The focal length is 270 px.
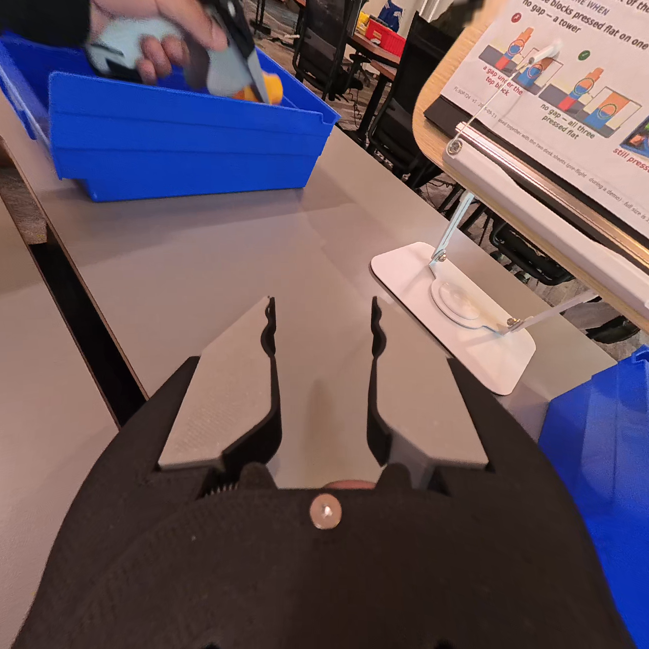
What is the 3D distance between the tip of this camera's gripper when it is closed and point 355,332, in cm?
13.0

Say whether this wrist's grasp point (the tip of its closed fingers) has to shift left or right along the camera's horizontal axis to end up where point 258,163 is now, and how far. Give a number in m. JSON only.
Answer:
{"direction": "left", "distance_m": 0.078}

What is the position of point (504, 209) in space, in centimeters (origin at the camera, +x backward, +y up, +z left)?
(-23.5, 9.9, -15.5)

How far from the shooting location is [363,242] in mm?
383

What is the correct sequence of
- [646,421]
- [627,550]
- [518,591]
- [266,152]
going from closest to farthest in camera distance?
[518,591]
[627,550]
[646,421]
[266,152]

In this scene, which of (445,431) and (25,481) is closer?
(445,431)

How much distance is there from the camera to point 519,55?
22.1cm

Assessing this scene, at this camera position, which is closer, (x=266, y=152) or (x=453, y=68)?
(x=453, y=68)

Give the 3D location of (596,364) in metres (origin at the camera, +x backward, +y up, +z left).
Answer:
(-0.417, -0.061, -0.416)

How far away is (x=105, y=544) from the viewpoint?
0.159ft

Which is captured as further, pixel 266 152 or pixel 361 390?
pixel 266 152

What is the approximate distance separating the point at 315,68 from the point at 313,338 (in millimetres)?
2984

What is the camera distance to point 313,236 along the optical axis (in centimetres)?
35.0

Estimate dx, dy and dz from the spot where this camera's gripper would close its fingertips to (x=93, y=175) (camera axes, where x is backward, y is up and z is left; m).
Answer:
(-0.079, 0.112, 0.197)

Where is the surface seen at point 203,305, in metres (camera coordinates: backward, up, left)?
(-0.232, 0.017, 0.103)

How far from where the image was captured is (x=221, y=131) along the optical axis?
0.265m

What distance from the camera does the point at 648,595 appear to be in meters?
0.116

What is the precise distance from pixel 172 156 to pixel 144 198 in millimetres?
54

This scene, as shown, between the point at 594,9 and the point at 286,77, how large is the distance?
0.321 m

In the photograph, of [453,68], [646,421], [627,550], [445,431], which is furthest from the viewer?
[453,68]

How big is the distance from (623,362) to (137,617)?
389 millimetres

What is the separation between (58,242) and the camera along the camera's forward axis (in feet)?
0.715

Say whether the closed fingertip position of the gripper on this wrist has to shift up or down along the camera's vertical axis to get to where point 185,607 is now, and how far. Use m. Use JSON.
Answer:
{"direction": "down", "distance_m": 0.056}

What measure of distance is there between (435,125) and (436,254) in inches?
6.44

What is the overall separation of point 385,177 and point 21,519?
0.645 meters

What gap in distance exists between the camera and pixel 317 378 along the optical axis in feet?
0.752

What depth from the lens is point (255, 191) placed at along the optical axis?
358mm
